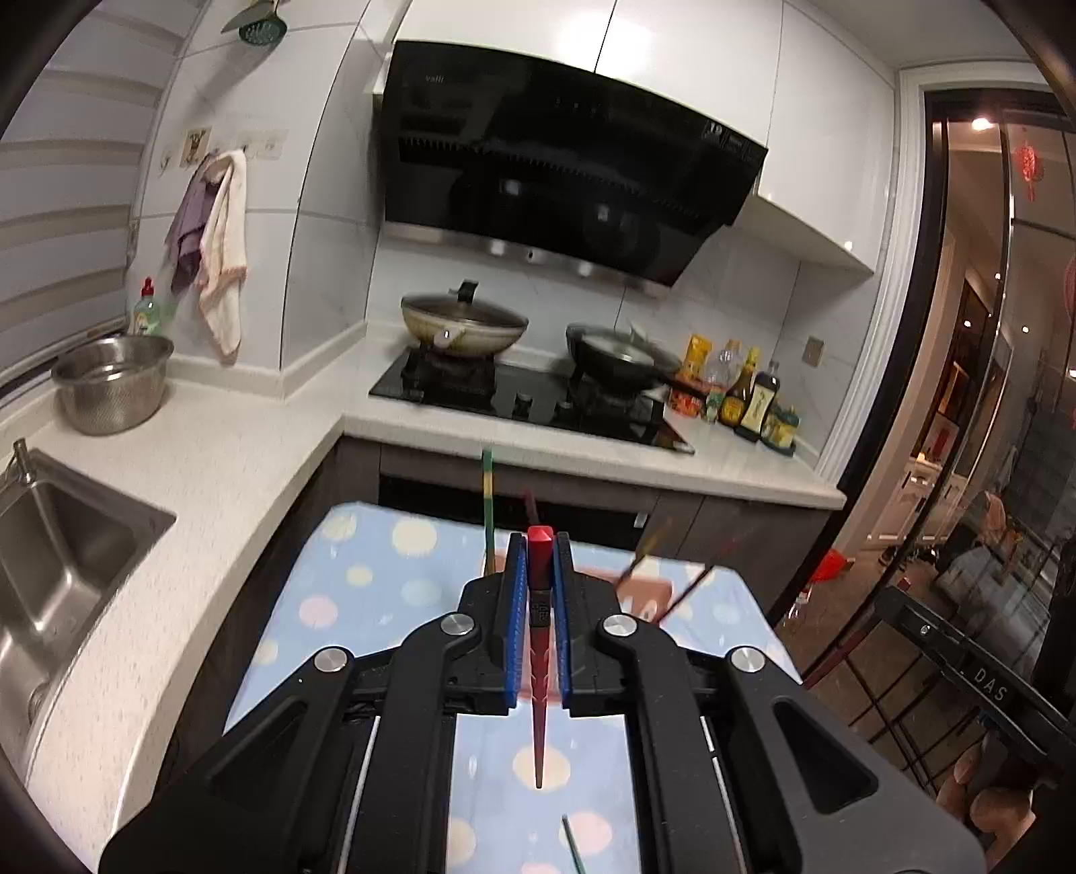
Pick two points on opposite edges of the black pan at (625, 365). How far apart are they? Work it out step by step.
Real span: about 15.1 cm
Edge pixels: (627, 396), (643, 340)
Span in the image = sqrt((643 - 627)^2 + (396 - 340)^2) = 58 px
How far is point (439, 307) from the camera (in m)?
0.911
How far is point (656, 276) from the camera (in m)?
1.155
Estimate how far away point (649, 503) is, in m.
0.884
